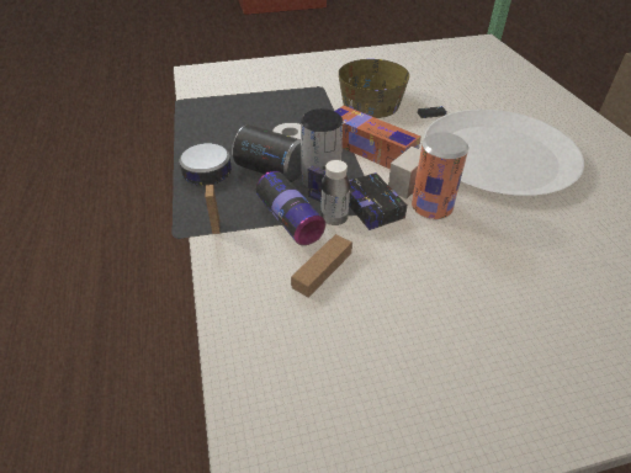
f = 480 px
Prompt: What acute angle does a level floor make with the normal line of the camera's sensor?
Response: approximately 43 deg

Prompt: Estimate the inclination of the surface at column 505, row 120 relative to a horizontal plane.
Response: approximately 29 deg

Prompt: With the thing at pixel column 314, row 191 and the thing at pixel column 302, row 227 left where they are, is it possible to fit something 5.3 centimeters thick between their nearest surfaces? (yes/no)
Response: no

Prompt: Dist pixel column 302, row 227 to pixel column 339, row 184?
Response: approximately 8.4 centimeters

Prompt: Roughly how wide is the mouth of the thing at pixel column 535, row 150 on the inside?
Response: approximately 27.2 centimeters

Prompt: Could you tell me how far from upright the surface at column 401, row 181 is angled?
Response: approximately 0 deg

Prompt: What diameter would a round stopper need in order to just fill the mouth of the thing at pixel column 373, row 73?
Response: approximately 14.3 centimeters

